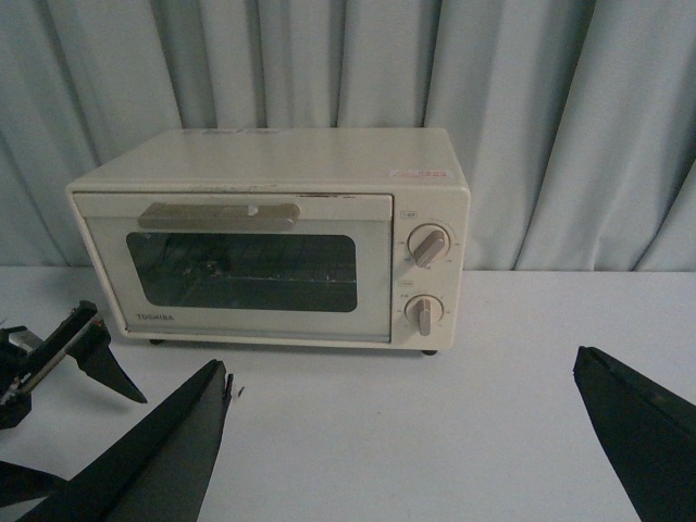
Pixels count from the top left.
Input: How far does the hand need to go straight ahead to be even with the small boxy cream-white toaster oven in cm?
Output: About 25.1 centimeters.
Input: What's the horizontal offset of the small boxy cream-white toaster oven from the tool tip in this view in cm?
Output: That's 8.7 centimeters left.
